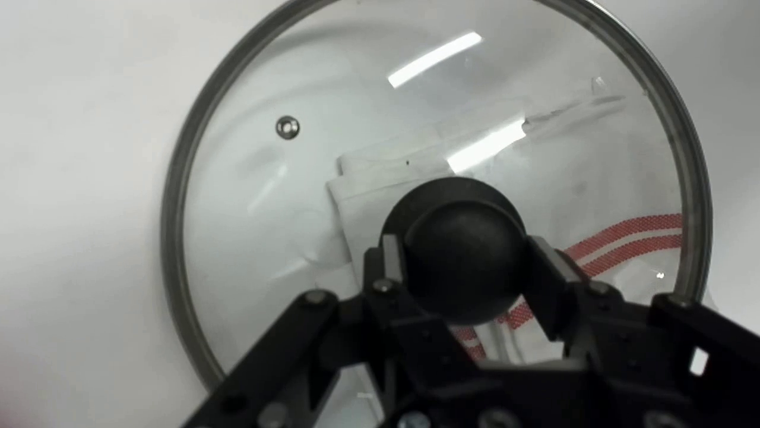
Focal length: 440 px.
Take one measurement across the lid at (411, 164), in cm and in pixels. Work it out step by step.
Physical span: about 24.9 cm
Edge pixels: (163, 210), (687, 114)
Apparent span = sqrt((687 - 163)^2 + (210 - 114)^2) = 533 px
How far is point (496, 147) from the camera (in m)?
0.256
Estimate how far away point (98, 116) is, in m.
0.205
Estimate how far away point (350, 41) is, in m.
0.241
